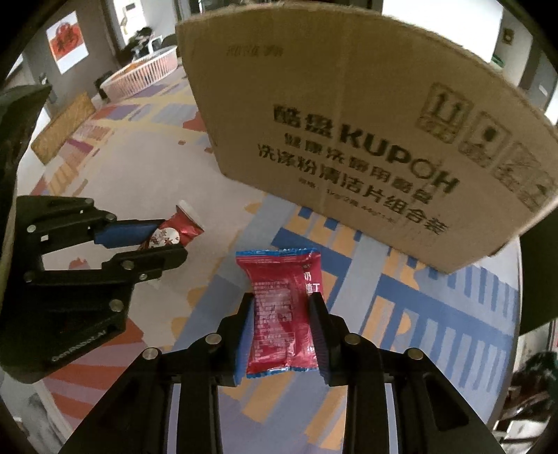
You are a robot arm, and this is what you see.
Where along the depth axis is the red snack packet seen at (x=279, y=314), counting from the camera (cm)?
11.0 centimeters
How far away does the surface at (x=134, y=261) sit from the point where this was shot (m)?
0.097 meters
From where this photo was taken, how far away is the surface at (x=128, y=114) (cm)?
30.8 centimeters
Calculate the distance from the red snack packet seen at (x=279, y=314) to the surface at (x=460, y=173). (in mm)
117 millimeters
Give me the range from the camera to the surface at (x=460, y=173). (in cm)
7.0 centimeters
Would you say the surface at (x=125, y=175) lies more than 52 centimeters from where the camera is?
no
